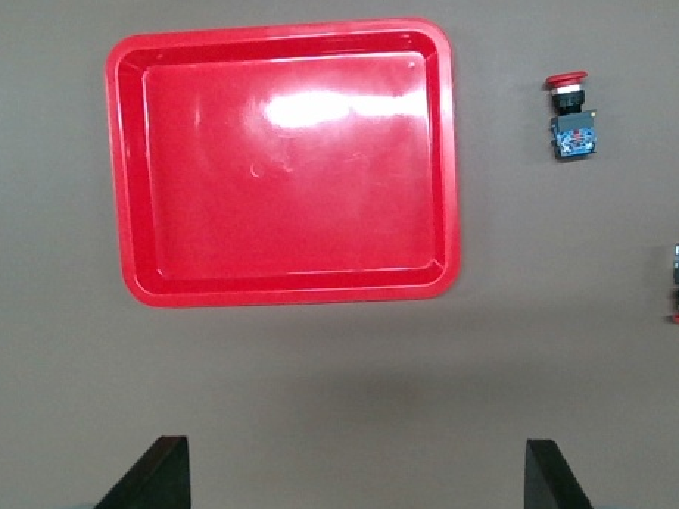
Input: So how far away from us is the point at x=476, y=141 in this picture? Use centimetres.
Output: Depth: 54.6 cm.
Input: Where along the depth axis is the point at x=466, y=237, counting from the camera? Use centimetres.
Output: It's about 55.9 cm away.
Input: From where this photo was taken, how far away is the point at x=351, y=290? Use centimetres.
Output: Around 55.1 cm.
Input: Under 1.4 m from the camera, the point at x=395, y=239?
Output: Yes
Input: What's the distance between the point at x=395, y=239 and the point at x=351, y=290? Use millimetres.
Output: Estimated: 69 mm.
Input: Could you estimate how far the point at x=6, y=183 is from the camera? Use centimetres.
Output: It's about 61.6 cm away.
